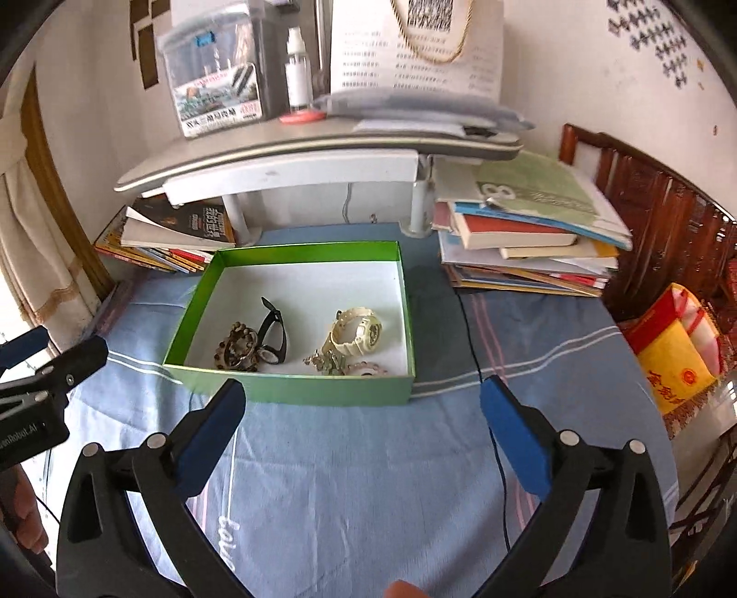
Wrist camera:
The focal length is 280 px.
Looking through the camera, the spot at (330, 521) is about 21.4 cm away.
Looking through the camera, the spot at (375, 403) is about 29.5 cm away.
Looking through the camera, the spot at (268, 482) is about 24.1 cm away.
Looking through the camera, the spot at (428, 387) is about 31.6 cm away.
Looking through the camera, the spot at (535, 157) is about 37.4 cm away.
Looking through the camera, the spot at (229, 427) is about 9.0 cm away.
